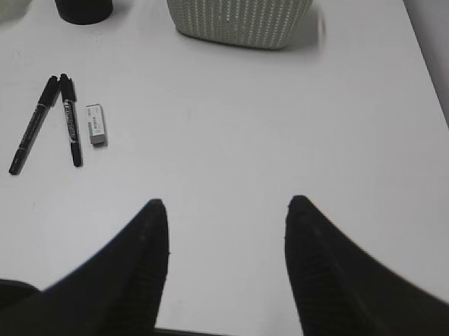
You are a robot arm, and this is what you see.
Question: If we only count the gripper's forward direction, how far is the eraser from the fingertips, in metres? Digits only.
Answer: 0.276

Question: If we only count the gripper's forward direction, how far is the basket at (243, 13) from the fingertips, in metres? Digits only.
Answer: 0.391

Question: Gripper-to-basket alignment offset, please. [metres]
Answer: right: 0.025, up: 0.036

Question: How big is the sideways gap from the hand to the eraser, and which way, in metres?
Answer: left: 0.135

